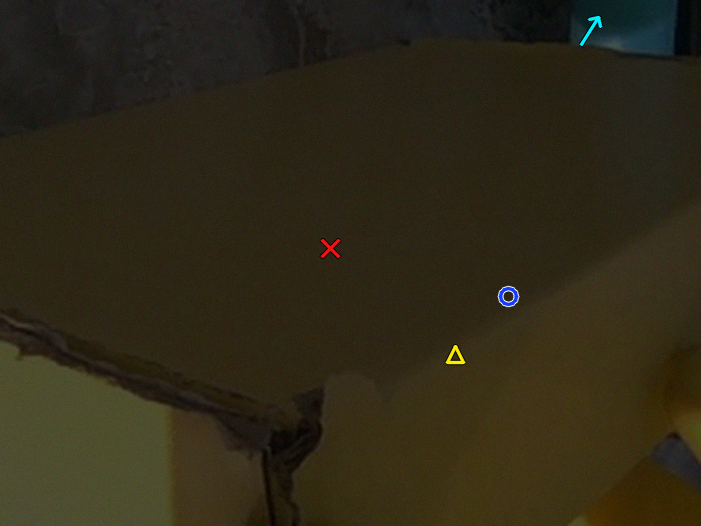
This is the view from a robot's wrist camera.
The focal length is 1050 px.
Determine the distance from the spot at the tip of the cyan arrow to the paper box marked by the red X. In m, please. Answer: 0.231 metres
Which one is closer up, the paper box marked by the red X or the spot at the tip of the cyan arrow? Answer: The paper box marked by the red X
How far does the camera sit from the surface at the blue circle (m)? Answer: 0.115 metres
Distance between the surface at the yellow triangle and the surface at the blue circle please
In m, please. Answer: 0.014 metres
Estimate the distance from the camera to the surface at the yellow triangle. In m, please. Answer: 0.104 metres
